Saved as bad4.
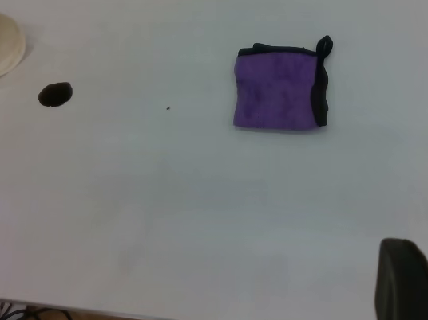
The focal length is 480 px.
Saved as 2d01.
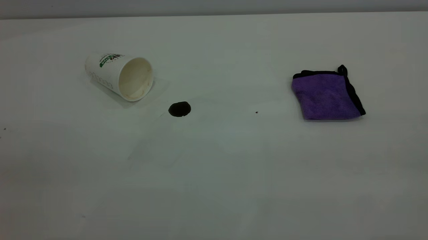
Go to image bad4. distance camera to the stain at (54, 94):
25 in
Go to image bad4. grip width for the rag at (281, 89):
4 in
